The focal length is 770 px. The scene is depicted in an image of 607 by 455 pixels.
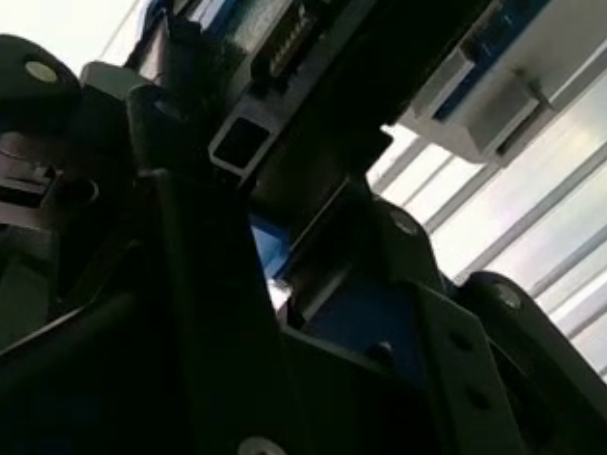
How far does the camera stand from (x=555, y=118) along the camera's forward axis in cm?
39.2

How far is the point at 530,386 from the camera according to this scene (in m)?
0.115

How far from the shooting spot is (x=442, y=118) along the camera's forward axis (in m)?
0.350

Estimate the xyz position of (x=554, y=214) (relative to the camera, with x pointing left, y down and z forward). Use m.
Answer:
(-0.131, -0.008, 0.428)

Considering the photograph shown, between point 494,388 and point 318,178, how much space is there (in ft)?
0.147

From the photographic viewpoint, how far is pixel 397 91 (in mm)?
118

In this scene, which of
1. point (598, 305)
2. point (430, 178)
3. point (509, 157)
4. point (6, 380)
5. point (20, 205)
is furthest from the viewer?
point (598, 305)

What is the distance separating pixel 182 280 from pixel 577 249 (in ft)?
1.309

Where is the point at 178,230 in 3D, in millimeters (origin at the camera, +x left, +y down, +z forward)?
(14, 0, 87)

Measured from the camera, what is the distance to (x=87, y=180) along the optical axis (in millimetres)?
108

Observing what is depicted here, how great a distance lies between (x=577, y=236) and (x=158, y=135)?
0.371 meters

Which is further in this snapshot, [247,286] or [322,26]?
[322,26]

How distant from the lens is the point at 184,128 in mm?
113

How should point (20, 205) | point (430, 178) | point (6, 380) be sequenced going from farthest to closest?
point (430, 178) > point (20, 205) > point (6, 380)

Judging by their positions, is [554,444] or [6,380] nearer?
[6,380]

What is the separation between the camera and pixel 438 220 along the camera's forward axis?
16.76 inches

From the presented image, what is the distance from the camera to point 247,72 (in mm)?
120

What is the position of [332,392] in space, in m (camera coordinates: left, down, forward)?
(-0.003, 0.018, 0.088)

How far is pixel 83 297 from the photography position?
0.097 metres

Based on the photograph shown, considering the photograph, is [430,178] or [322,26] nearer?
[322,26]

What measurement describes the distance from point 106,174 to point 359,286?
0.134ft

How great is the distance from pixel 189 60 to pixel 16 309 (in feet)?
4.784

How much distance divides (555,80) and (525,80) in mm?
14
